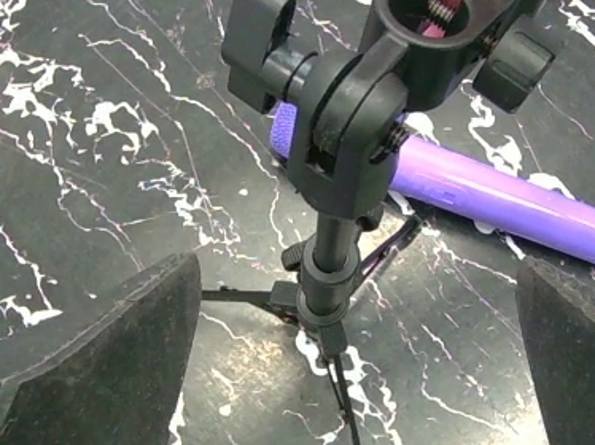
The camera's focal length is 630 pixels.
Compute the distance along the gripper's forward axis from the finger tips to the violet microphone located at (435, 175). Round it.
Still 16 centimeters.
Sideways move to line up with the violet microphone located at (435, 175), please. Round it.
Roughly 4 centimeters to the right for the violet microphone located at (435, 175).
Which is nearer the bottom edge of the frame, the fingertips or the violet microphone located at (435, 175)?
The fingertips are closer to the bottom edge than the violet microphone located at (435, 175).
